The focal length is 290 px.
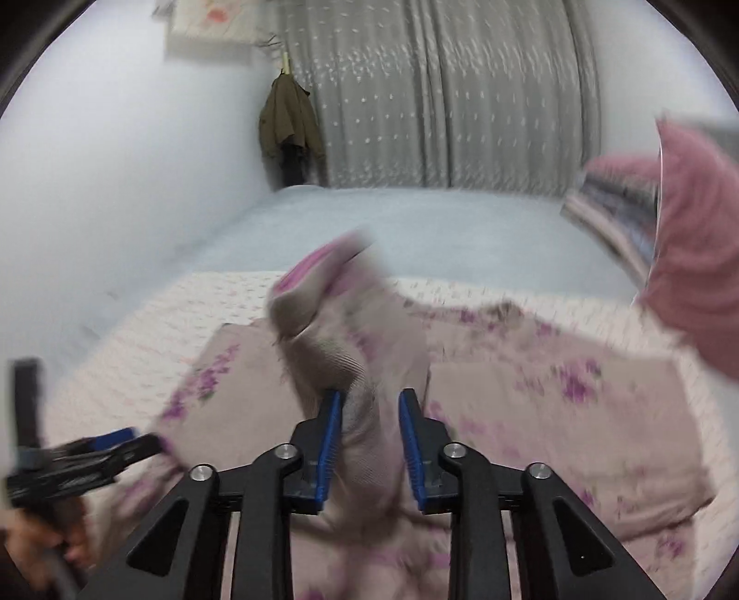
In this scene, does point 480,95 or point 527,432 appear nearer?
point 527,432

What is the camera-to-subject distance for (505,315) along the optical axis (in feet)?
1.111

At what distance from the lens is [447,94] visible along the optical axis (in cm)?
148.0

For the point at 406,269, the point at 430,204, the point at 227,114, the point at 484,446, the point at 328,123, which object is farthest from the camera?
the point at 328,123

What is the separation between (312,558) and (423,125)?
2.243 meters

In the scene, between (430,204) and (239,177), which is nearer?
(430,204)

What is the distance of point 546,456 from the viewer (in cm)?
16.3

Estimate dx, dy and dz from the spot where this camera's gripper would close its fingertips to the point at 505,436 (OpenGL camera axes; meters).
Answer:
(0.102, -0.052, -0.058)

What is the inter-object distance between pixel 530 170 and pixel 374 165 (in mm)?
1204

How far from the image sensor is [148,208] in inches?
43.17

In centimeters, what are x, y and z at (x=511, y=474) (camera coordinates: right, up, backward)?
(4.0, -4.4, -6.5)

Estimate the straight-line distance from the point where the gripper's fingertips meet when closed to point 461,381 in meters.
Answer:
0.140

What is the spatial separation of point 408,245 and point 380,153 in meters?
1.697

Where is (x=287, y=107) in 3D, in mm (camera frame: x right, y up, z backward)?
(-603, 1543, -1566)

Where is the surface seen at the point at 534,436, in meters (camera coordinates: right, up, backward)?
(0.127, -0.089, -0.180)

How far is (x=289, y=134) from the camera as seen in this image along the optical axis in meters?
1.647

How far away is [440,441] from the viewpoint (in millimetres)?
80

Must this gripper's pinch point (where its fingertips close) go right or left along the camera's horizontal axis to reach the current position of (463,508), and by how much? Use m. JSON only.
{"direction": "right", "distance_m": 0.020}

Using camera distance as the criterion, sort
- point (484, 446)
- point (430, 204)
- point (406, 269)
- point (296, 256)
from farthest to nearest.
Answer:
point (430, 204) → point (296, 256) → point (406, 269) → point (484, 446)

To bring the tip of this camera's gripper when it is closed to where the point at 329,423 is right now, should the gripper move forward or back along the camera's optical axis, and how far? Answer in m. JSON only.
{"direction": "back", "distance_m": 0.040}

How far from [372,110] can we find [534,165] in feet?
4.170

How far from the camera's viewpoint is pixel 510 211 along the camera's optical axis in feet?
2.899

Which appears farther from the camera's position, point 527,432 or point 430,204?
point 430,204

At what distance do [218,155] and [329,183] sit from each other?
0.969m

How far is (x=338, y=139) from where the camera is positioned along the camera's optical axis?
6.229ft

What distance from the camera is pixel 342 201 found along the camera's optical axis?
3.312 ft

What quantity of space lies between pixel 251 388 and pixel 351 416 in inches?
7.47
